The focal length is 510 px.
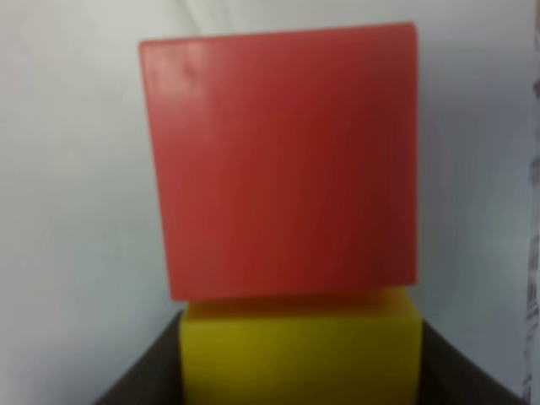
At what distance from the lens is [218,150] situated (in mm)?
78

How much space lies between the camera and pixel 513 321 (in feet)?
0.413

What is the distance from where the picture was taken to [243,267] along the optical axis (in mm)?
83

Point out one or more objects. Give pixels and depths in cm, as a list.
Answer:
- yellow cube (299, 350): 9.1 cm

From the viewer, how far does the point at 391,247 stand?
8.2 centimetres

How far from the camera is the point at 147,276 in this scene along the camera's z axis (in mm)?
118

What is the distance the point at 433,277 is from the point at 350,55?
0.067m

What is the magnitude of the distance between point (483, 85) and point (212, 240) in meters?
0.069

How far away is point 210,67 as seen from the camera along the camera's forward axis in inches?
2.94

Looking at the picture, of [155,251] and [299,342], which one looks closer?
[299,342]

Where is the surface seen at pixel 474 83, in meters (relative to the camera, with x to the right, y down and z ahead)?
(0.043, -0.025, 0.110)

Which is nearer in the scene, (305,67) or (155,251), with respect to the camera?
(305,67)

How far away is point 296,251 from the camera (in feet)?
0.269

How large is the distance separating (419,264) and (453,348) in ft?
0.079

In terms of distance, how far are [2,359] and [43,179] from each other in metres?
0.045

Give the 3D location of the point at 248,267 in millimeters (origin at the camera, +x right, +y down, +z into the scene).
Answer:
(-4, 10, 83)

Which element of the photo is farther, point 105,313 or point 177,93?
point 105,313

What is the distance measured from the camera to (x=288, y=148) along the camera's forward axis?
78 mm
